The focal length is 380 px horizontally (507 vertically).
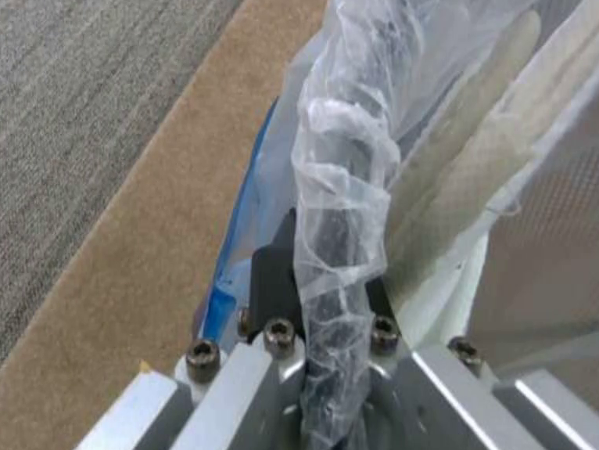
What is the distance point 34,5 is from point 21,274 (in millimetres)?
332

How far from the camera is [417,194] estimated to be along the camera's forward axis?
0.151m

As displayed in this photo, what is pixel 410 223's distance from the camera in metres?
0.153

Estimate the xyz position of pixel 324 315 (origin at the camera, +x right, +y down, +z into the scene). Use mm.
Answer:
(7, 18, 103)

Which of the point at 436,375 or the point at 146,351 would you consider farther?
the point at 146,351

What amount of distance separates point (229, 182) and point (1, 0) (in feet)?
1.318

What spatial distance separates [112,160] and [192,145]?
101mm

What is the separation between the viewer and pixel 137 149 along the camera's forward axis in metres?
0.481

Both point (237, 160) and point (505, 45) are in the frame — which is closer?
point (505, 45)

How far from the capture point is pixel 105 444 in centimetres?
6.4

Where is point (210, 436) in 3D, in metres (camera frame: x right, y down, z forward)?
(-0.016, 0.028, 0.066)

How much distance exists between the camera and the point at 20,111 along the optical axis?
18.15 inches

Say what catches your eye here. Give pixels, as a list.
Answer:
- translucent liner bag (340, 192)

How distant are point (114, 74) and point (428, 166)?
501mm

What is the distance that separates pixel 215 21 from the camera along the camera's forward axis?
0.605m

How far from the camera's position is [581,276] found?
0.200 metres

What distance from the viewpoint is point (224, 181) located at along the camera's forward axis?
483 millimetres

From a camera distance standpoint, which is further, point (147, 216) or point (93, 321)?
point (147, 216)
